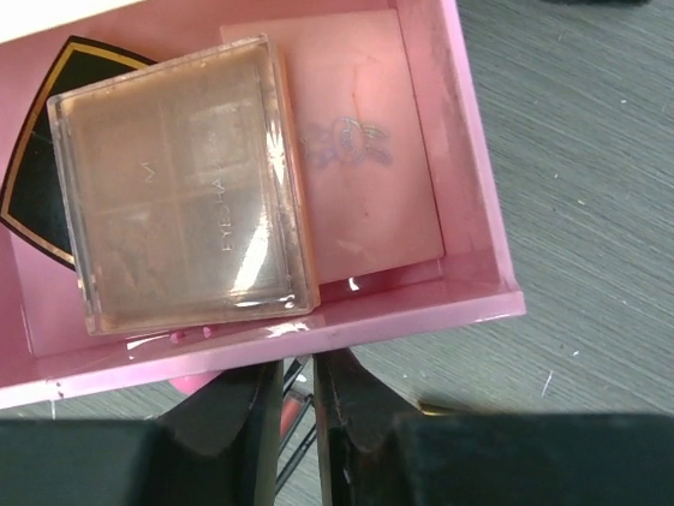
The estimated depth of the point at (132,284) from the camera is 12.9 centimeters.
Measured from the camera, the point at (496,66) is 32.7 centimeters away.
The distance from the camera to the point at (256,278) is 12.8 centimeters.
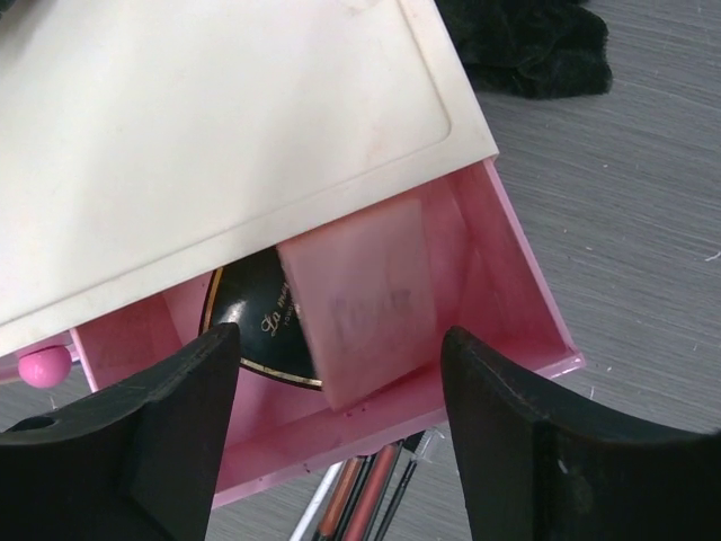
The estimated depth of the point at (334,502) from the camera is 37.0 centimeters.
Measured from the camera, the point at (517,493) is 8.5 centimeters away.
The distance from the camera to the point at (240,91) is 15.3 centimeters.
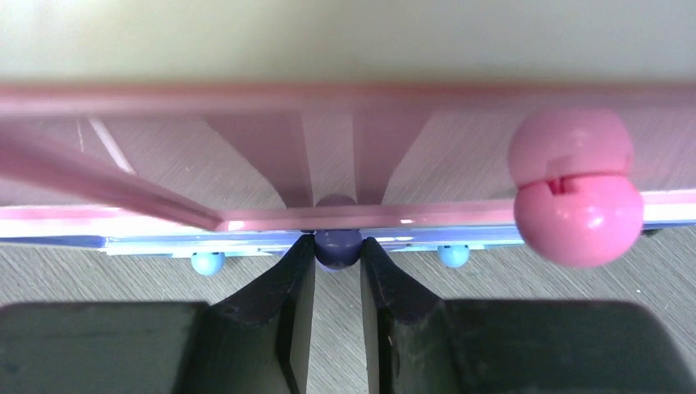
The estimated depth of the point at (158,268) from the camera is 24.7 centimeters.
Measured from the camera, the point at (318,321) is 24.7 centimeters away.
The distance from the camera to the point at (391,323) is 6.5 centimeters.
